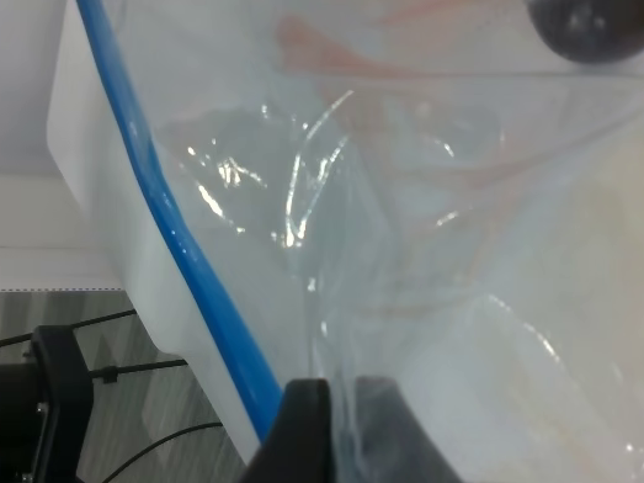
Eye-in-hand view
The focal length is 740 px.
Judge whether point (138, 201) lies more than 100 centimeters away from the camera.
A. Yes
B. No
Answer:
B. No
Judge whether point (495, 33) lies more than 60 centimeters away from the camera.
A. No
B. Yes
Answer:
A. No
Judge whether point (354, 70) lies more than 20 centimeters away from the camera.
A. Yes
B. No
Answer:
A. Yes
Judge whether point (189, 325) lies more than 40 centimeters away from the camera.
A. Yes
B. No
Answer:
A. Yes
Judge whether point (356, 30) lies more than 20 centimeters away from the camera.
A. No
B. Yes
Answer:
B. Yes
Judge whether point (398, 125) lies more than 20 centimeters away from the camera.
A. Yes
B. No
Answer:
A. Yes
